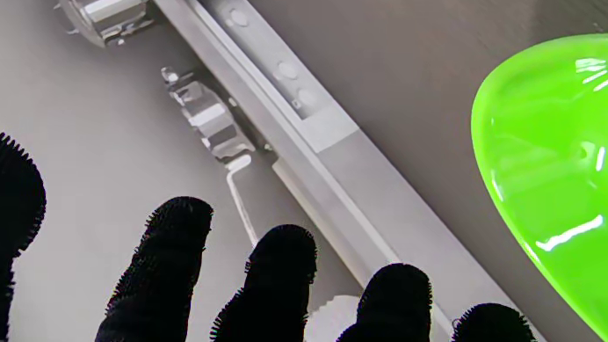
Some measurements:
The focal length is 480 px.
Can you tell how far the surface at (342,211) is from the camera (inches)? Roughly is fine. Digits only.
20
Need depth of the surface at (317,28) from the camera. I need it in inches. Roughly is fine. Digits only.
18
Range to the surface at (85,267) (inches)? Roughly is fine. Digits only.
17
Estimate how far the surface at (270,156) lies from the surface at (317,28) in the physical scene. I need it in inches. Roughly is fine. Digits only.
5
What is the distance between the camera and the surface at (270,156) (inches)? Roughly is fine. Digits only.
20
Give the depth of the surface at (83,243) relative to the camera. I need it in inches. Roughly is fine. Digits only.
18
